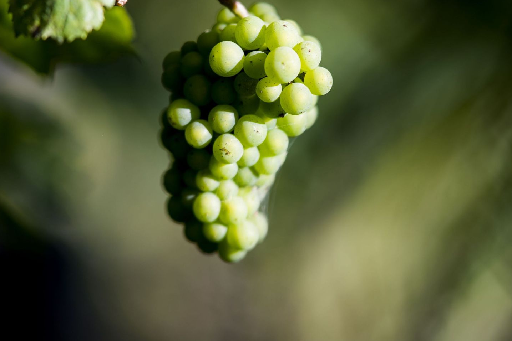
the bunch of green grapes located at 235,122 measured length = 112 mm
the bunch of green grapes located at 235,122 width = 59 mm
